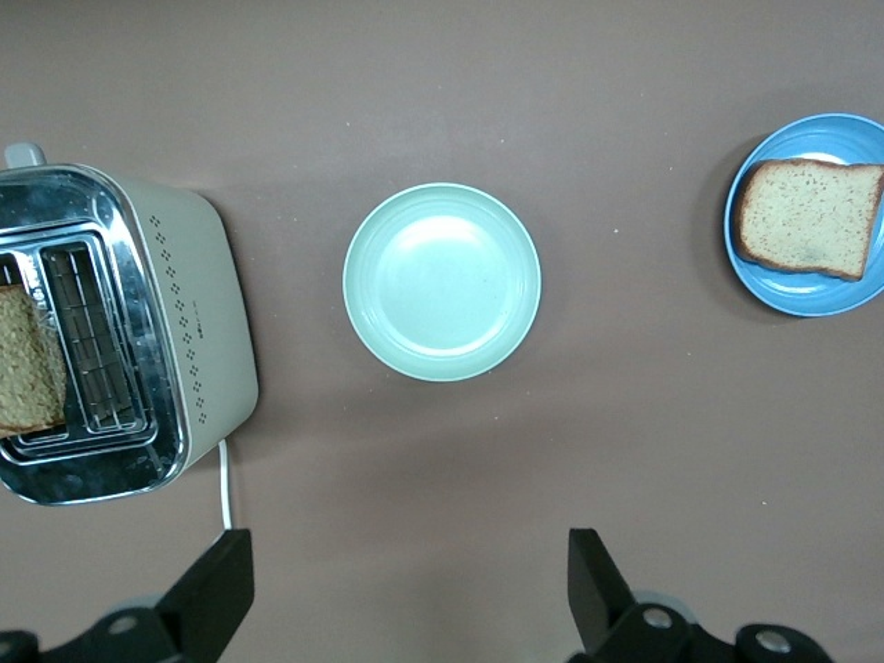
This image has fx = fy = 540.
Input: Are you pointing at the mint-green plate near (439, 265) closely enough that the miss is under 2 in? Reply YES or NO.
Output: NO
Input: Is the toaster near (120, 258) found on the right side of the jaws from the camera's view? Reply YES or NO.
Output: NO
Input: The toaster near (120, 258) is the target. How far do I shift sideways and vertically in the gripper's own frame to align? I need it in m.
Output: 0.222 to the left, 0.099 up
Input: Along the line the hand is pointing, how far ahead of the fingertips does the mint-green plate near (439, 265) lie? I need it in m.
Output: 0.401
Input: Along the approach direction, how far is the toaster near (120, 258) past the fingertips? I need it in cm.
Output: 22.3
